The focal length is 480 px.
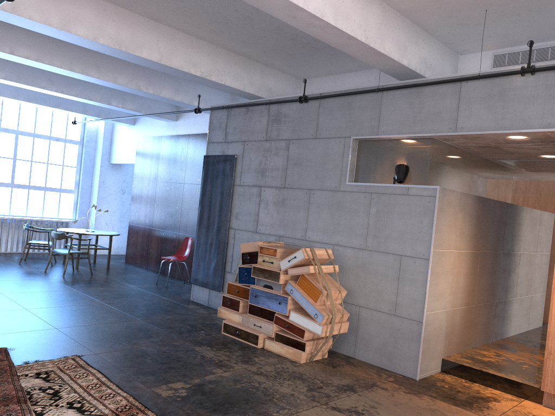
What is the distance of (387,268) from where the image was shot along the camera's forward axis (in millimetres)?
5627

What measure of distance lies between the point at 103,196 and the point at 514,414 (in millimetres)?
11466

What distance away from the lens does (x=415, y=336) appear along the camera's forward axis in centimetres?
532

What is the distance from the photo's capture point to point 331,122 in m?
6.35

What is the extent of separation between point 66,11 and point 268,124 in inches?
117

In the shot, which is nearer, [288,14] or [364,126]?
[288,14]

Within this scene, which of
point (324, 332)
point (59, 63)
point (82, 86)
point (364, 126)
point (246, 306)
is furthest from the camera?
point (82, 86)

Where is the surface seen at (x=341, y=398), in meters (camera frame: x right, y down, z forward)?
(0.41, 1.70, 4.52)

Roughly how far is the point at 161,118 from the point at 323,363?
7265 millimetres

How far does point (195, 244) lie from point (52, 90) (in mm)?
4068

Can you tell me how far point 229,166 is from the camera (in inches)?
304

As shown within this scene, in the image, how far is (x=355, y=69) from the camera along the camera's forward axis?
289 inches

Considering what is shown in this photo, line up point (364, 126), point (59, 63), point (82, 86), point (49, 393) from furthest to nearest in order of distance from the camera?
point (82, 86), point (59, 63), point (364, 126), point (49, 393)

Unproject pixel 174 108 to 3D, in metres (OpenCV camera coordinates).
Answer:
(-2.78, -2.47, 10.80)

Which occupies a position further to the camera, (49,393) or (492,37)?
(492,37)

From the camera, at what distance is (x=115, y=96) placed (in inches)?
386

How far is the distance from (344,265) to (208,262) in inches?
110

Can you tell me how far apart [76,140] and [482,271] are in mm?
10988

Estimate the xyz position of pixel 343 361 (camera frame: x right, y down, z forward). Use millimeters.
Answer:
(538, 1692, 5674)

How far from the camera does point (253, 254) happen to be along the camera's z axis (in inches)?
245

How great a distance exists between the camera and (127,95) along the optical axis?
998 cm

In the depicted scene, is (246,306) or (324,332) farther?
(246,306)

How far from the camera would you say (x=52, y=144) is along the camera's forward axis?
1245 centimetres
